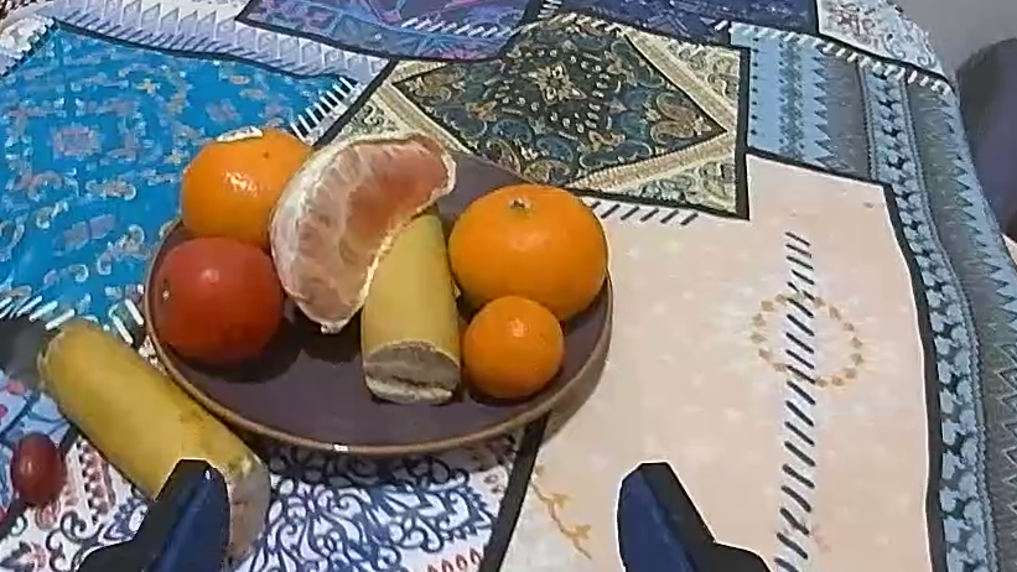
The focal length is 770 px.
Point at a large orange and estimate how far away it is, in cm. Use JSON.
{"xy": [534, 240], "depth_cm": 28.9}
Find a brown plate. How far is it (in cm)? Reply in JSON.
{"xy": [306, 391], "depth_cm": 28.5}
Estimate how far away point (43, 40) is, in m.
0.513
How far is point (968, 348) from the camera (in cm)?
29.1
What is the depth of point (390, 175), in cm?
30.6
